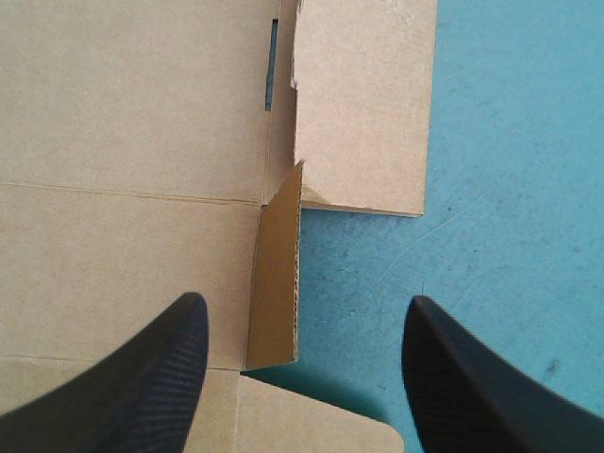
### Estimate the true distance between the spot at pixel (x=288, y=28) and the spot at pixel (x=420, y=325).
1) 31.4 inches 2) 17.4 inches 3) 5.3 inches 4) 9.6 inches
4)

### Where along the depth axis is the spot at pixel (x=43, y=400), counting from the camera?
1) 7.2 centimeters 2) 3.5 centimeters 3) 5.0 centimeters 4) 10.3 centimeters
1)

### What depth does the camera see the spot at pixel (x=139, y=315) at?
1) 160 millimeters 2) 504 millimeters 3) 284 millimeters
3)

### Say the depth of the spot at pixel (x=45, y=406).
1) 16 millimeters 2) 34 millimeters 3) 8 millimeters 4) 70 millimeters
4)

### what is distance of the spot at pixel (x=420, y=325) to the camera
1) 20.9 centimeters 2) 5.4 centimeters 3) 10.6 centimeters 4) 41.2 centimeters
3)

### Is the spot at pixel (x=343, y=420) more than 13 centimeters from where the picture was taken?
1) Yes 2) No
1)

